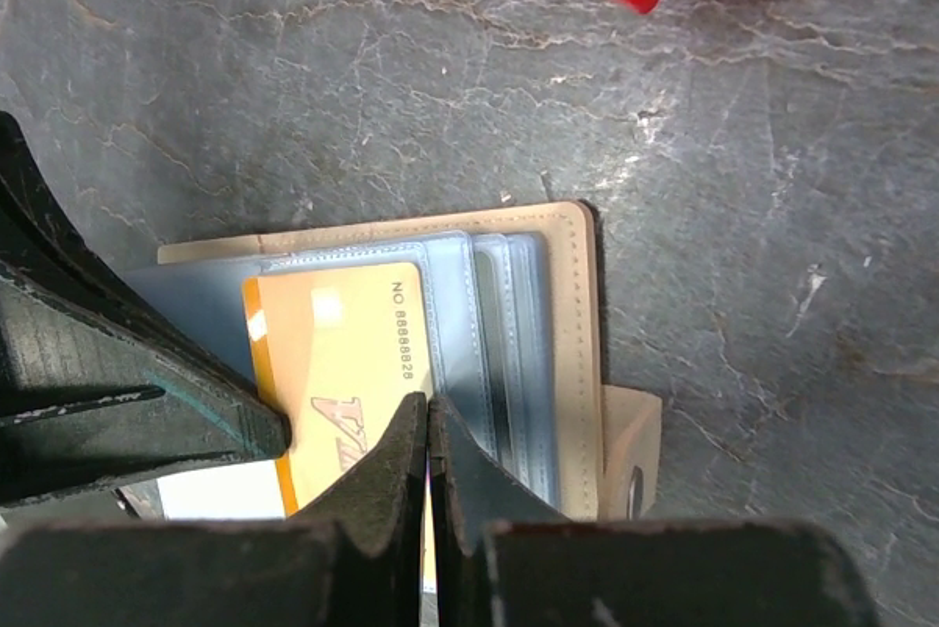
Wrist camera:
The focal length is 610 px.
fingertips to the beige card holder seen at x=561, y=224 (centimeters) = 5.4
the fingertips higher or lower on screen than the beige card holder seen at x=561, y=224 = lower
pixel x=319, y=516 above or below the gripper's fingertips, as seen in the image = below
